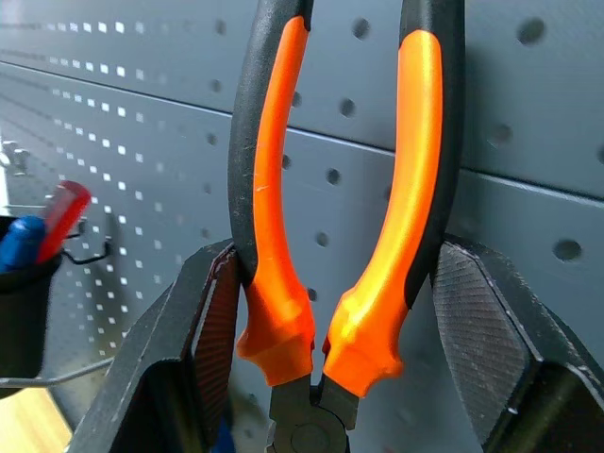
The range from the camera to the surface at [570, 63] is 90 mm.
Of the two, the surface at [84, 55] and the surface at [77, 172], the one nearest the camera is the surface at [84, 55].
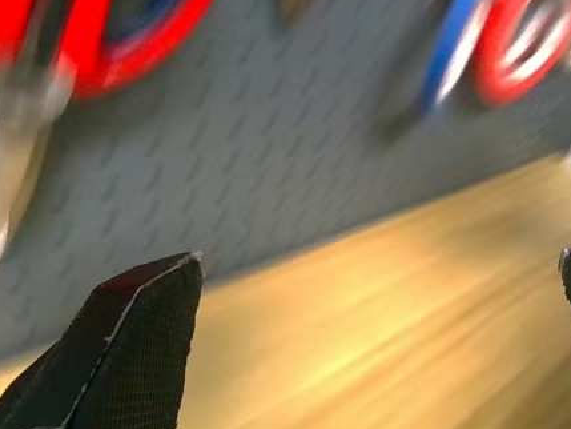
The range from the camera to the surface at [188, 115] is 270 mm.
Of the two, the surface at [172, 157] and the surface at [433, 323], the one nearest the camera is the surface at [172, 157].
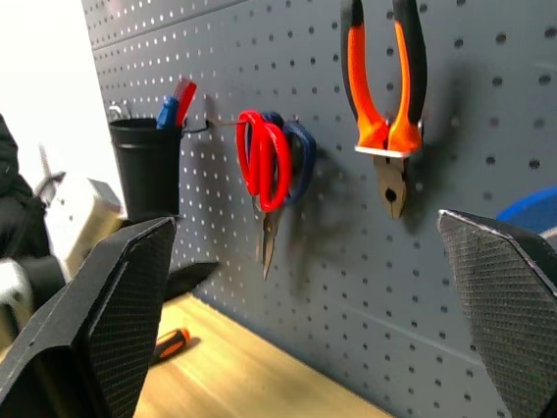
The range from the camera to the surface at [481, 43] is 237 mm.
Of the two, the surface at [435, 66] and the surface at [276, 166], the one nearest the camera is the surface at [435, 66].
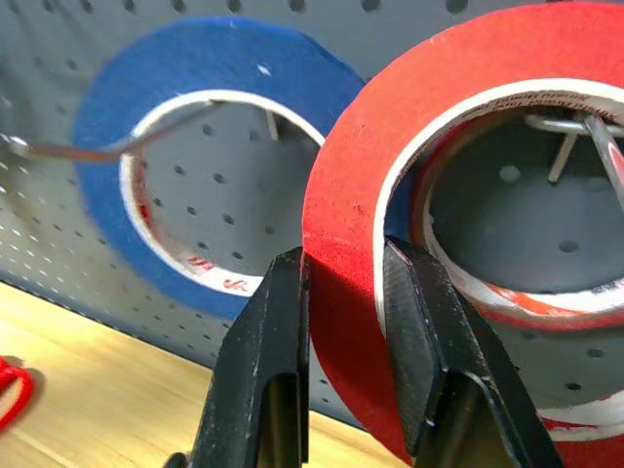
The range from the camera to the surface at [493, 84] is 81 mm.
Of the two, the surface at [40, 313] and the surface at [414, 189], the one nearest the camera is the surface at [414, 189].
